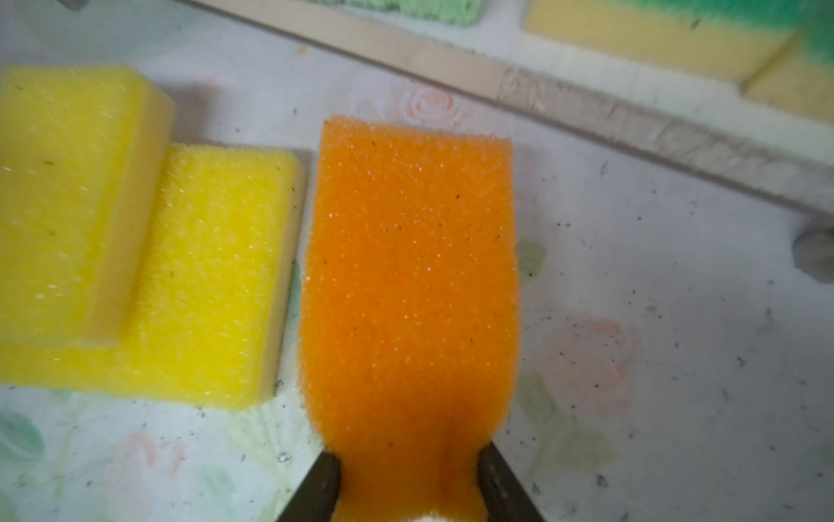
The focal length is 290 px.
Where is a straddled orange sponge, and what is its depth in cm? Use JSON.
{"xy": [395, 247], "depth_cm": 9.5}
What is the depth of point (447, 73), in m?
0.109
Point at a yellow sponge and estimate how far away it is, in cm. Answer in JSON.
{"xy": [85, 122], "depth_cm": 12.6}
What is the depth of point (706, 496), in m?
0.130
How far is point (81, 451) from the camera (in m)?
0.147
